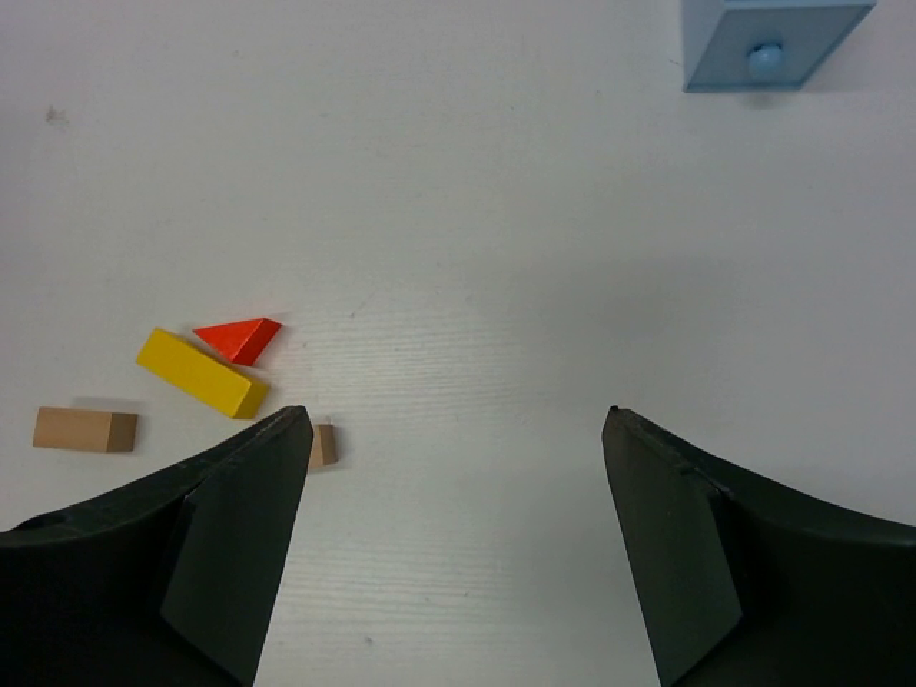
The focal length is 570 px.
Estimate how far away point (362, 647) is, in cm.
32.7
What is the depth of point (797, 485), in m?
0.32
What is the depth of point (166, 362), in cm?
34.0
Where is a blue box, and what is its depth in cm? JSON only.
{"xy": [742, 43], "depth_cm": 31.1}
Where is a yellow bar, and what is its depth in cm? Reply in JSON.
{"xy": [236, 394], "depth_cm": 33.2}
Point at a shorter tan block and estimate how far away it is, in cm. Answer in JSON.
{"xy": [62, 428], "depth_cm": 34.1}
